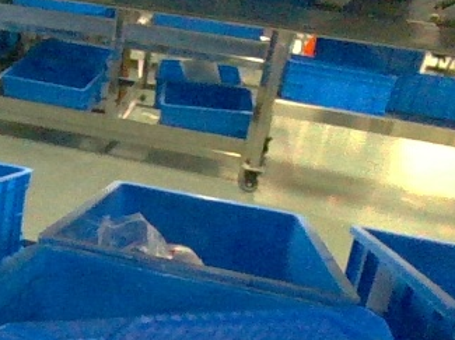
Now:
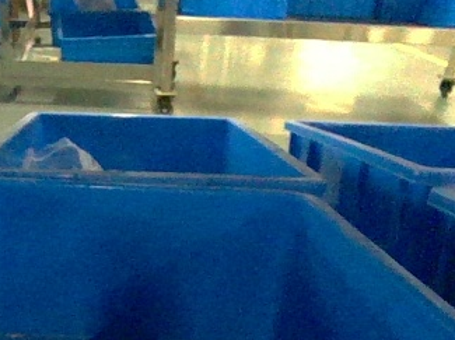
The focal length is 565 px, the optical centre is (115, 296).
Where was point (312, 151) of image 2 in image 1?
[370, 262]
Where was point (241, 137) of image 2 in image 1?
[301, 237]
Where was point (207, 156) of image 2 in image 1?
[269, 246]
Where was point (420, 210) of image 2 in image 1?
out of view
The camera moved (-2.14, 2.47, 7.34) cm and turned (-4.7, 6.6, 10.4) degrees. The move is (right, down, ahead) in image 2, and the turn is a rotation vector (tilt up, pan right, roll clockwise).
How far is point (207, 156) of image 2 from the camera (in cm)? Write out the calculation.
Same point in image 1: (269, 246)
Lens distortion: small
Corrected for the turn = (269, 246) rotated by (4.7, -6.6, -10.4) degrees = (187, 180)
Shift in y = 180 − 156 = 24 px
Pixels from centre = 180 − 296 = -116 px
Depth = (focal length × move down − pixels from centre × move ahead) ÷ shift = (565 × 2.47 − (-116) × 7.34) ÷ 24 = (1395.55 − (-851.44)) ÷ 24 = 2246.99 ÷ 24 = 93.6 cm
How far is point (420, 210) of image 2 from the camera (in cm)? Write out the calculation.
Same point in image 1: out of view, so can't triangulate
Depth ≈ 53.6 cm
